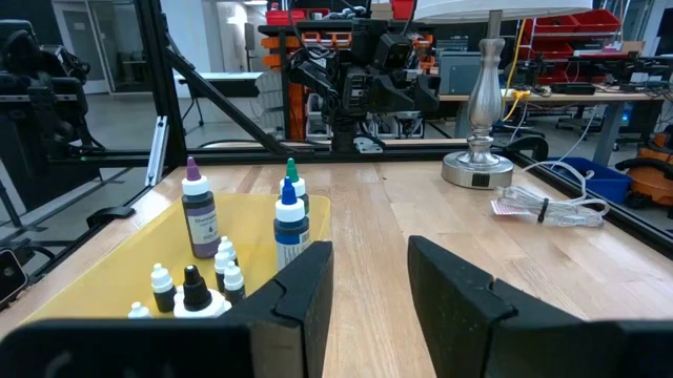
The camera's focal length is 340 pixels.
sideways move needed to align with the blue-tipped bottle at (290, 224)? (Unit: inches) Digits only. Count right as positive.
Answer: -2.0
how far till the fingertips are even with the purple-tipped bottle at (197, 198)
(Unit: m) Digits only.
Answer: 0.250
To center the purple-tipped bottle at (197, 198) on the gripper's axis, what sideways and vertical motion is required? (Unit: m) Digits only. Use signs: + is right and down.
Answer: [-0.167, 0.084]
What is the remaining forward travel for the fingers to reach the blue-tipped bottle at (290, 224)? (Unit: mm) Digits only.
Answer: 156
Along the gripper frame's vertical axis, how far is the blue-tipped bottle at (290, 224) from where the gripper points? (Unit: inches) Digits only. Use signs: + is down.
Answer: 2.7
